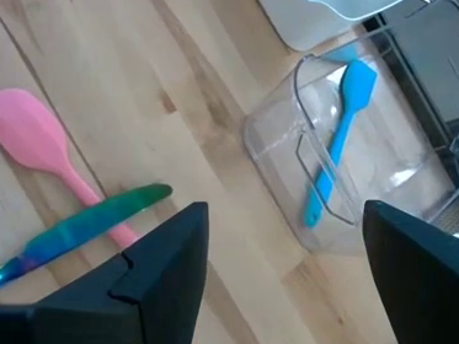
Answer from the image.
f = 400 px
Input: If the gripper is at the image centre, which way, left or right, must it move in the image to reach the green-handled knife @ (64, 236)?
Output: left
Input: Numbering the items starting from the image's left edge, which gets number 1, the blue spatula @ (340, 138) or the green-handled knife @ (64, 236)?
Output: the green-handled knife
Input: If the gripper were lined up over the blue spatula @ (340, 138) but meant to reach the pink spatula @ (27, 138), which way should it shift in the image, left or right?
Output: left
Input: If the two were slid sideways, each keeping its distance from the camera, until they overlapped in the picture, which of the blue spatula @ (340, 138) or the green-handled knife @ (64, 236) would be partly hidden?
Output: the blue spatula
